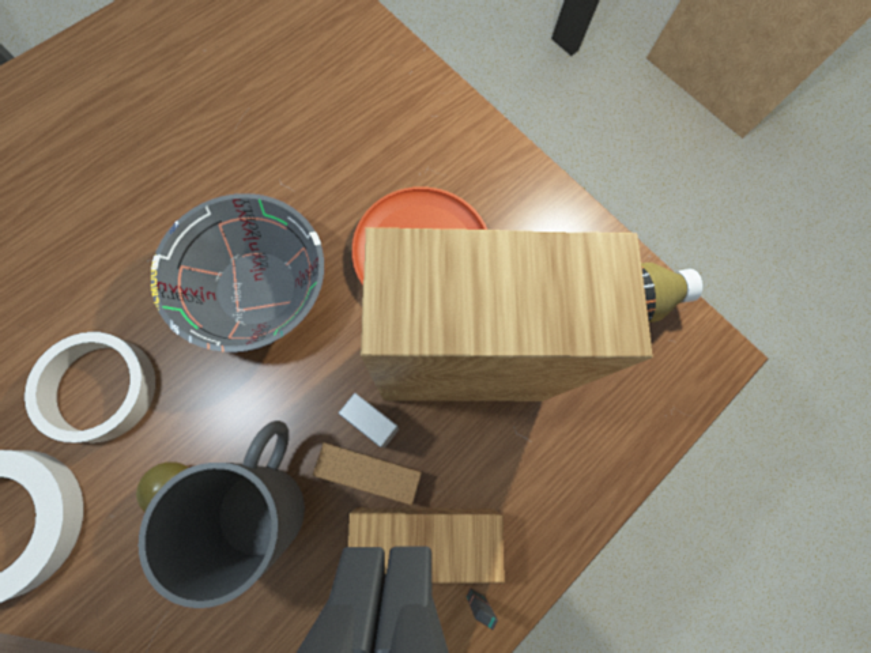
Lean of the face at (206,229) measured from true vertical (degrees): 34
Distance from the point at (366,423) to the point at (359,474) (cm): 5
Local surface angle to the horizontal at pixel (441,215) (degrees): 1
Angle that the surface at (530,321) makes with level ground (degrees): 0
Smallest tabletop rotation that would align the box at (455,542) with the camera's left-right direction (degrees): 1
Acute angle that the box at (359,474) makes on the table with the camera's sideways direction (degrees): 16
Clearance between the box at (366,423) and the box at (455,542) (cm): 5
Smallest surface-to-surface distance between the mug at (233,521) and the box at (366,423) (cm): 4
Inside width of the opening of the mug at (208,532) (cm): 8
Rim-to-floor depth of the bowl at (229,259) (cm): 5
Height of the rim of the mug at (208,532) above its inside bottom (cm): 10
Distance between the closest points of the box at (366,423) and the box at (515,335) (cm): 1
